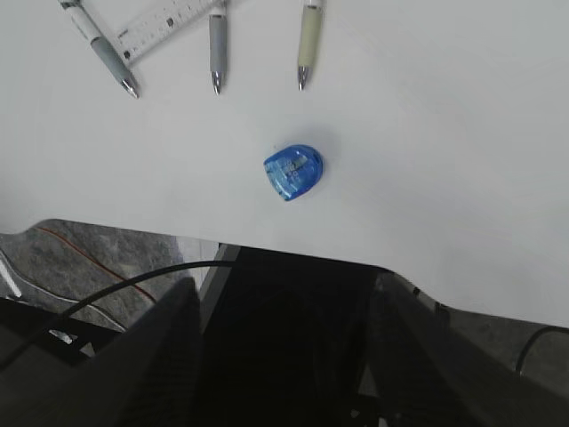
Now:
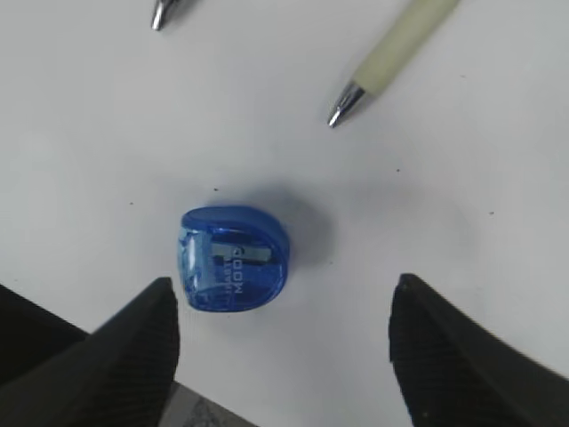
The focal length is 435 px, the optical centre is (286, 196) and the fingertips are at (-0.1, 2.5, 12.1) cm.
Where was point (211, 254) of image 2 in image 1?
[283, 175]
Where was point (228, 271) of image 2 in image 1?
[293, 179]
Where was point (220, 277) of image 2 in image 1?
[291, 182]
